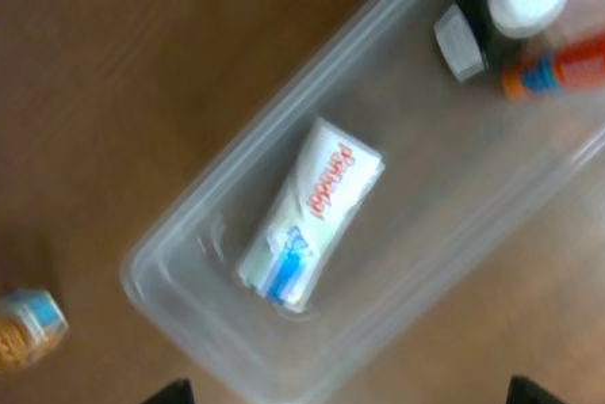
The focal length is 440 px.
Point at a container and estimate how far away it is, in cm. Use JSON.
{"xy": [483, 153], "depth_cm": 32.9}
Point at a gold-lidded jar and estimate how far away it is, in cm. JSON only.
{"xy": [8, 336], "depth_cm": 29.2}
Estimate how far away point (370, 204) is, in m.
0.33
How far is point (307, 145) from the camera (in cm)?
29.2
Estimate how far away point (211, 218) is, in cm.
33.0
